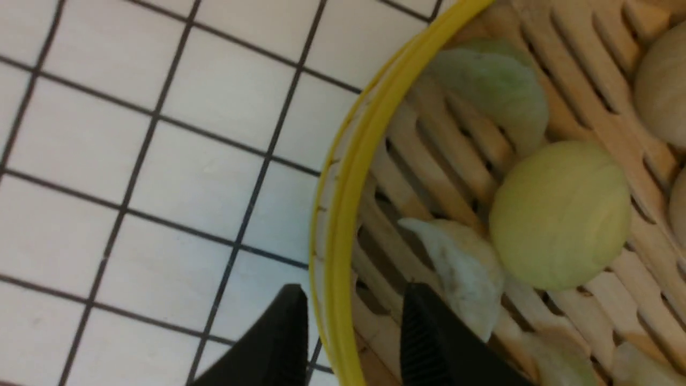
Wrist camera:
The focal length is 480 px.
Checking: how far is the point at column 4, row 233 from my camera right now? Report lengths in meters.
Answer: 0.184 m
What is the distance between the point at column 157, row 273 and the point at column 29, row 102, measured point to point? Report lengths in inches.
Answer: 3.2 in
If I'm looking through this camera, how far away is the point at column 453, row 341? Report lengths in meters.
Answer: 0.087 m
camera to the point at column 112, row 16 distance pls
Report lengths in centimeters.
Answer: 18.7 cm
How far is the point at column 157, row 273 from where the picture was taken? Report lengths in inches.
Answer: 7.6 in
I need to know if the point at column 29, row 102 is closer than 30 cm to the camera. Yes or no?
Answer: yes
